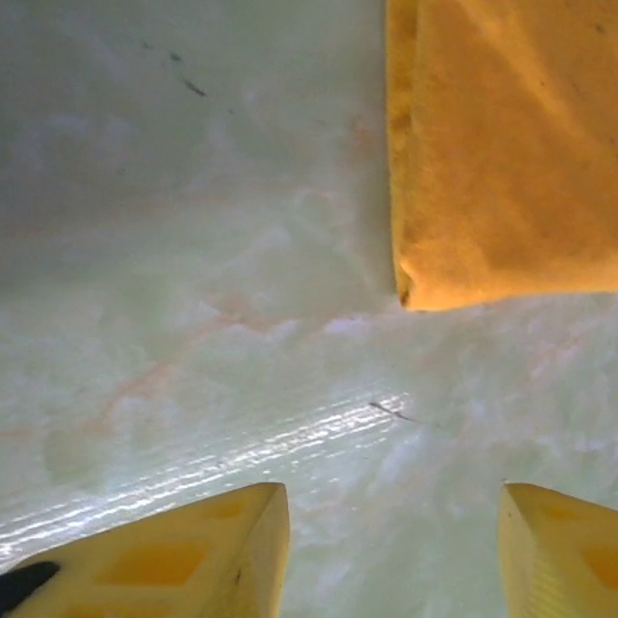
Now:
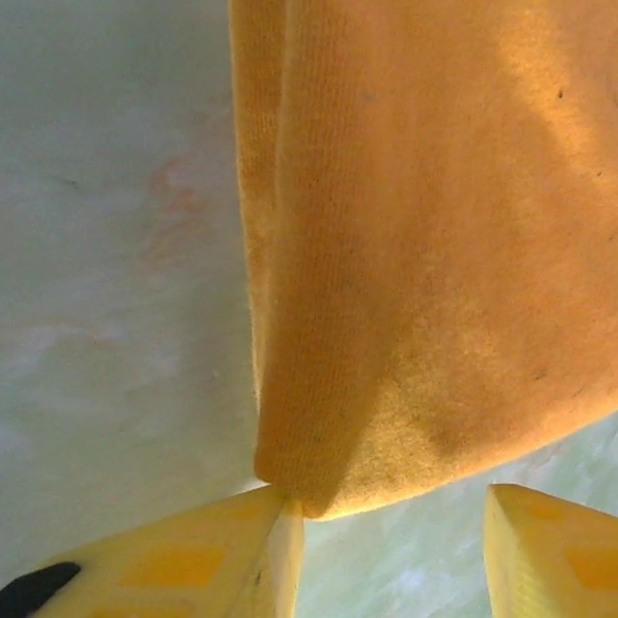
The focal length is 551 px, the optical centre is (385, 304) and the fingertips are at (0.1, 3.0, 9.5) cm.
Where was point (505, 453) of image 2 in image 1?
[529, 282]
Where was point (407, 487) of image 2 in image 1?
[474, 287]
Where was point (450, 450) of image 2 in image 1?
[496, 266]
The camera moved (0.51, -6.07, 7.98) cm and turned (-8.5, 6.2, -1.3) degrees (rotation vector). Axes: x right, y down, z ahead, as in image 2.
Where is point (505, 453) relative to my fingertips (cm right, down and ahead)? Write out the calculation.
Match in image 1: (529, 282)
Lens distortion: small
Without the rotation = (529, 282) rotated by (8.5, -6.2, 1.3) degrees = (470, 203)
Disparity in y = 203 − 453 = -250 px
Pixels from centre = 203 − 304 = -101 px
Depth = (focal length × move down − pixels from centre × move ahead) ÷ disparity = (551 × (-6.07) − (-101) × 7.98) ÷ (-250) = (-3344.57 − (-805.98)) ÷ (-250) = -2538.59 ÷ (-250) = 10.2 cm
Right of the camera = (x − centre x) × depth ÷ focal length = (505 − 385) × 10.2 ÷ 551 = 2.2 cm
Down from the camera = (y − centre y) × depth ÷ focal length = (453 − 304) × 10.2 ÷ 551 = 2.8 cm
From the fingertips = (right, down, depth) − fingertips = (2.2, 2.8, 10.2) − (0.1, 3.0, 9.5) = (2.1, -0.2, 0.7) cm
Between the fingers? maybe
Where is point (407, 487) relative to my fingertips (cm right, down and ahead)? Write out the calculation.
Match in image 1: (474, 287)
Lens distortion: small
Without the rotation = (474, 287) rotated by (8.5, -6.2, 1.3) degrees = (416, 206)
Disparity in y = 206 − 487 = -281 px
Pixels from centre = 206 − 304 = -98 px
Depth = (focal length × move down − pixels from centre × move ahead) ÷ disparity = (551 × (-6.07) − (-98) × 7.98) ÷ (-281) = (-3344.57 − (-782.04)) ÷ (-281) = -2562.53 ÷ (-281) = 9.1 cm
Right of the camera = (x − centre x) × depth ÷ focal length = (407 − 385) × 9.1 ÷ 551 = 0.4 cm
Down from the camera = (y − centre y) × depth ÷ focal length = (487 − 304) × 9.1 ÷ 551 = 3.0 cm
From the fingertips = (right, down, depth) − fingertips = (0.4, 3.0, 9.1) − (0.1, 3.0, 9.5) = (0.3, 0.0, -0.4) cm
Between the fingers? yes
